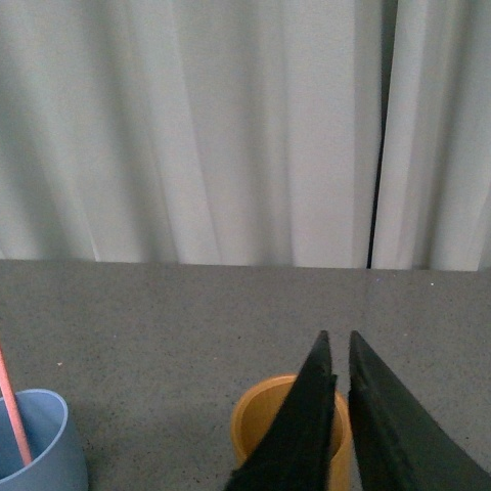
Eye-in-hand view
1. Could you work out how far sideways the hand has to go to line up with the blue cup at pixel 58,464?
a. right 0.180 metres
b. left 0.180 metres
b
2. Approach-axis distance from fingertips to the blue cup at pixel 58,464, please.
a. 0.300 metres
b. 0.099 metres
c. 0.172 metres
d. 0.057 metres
b
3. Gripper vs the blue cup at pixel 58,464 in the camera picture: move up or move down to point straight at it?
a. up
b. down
b
